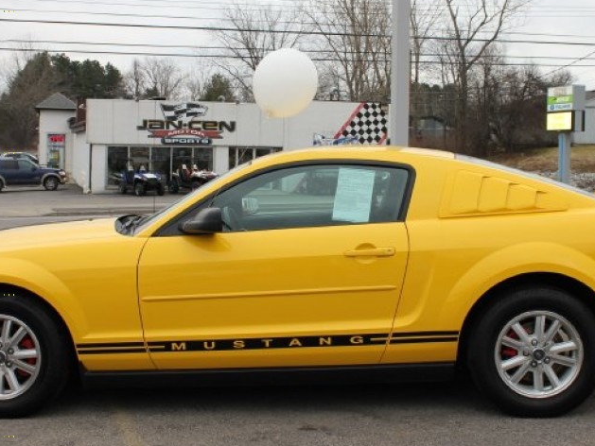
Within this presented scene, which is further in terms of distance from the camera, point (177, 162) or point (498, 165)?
point (177, 162)

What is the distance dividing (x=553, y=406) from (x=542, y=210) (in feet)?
3.59

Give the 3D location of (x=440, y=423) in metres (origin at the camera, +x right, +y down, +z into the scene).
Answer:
(0.78, 1.10, 4.17)

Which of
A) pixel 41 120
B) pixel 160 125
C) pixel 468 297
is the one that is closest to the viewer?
pixel 468 297

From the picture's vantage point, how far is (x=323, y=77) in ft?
150

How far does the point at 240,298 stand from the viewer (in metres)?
4.13

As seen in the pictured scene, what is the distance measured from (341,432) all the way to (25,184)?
115 ft

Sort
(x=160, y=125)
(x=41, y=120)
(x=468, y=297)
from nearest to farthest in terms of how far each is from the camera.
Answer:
1. (x=468, y=297)
2. (x=160, y=125)
3. (x=41, y=120)

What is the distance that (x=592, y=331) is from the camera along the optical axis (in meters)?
4.15

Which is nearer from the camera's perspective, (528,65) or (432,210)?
(432,210)

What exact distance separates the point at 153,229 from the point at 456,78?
4392 centimetres

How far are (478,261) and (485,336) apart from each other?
1.36ft

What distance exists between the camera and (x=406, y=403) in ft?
14.9

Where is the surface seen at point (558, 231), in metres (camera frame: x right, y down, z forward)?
(1.47, 0.04, 4.23)

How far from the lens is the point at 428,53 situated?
44.1 meters

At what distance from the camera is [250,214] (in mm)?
4293

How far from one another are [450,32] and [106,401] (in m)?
42.5

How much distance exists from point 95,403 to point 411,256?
2.08m

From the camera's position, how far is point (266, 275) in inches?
162

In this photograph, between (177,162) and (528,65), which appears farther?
(528,65)

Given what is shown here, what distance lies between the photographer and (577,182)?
35.2 m

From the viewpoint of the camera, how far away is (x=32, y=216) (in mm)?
22896

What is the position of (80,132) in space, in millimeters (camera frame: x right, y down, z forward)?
(-10743, -4486, 37025)
